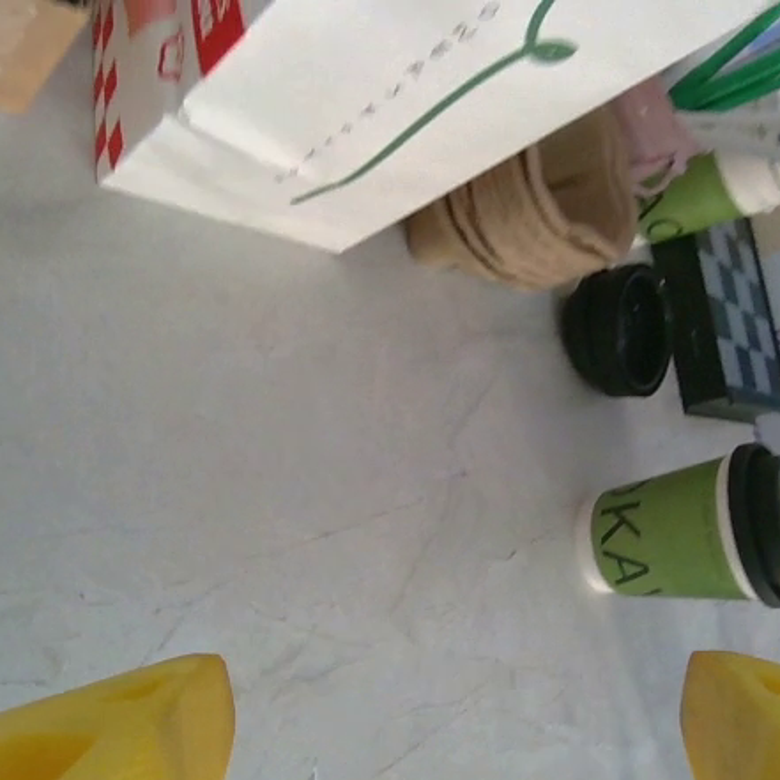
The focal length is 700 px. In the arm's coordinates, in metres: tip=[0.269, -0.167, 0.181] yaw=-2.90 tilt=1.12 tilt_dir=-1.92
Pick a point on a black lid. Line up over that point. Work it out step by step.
Black lid: at (772, 508)
Spot straight below the gripper: (12, 699)
Error right in the image ≈ 0.287 m
Error up in the image ≈ 0.091 m
Image right, in the arm's axes = (cos(yaw), sin(yaw)) = (cos(-2.90), sin(-2.90)) = (-0.971, -0.239)
Image up, in the arm's axes = (-sin(yaw), cos(yaw)) = (0.239, -0.971)
Move = error right × image right + error up × image up = 0.287 × (-0.971, -0.239) + 0.091 × (0.239, -0.971) = (-0.257, -0.157) m
Target = tip + move = (0.269, -0.167) + (-0.257, -0.157) = (0.012, -0.324) m
Distance to move = √((-0.257)² + (-0.157)²) = 0.301 m
Already lined up (within 0.02 m)? 0.301 ≥ 0.02, so no
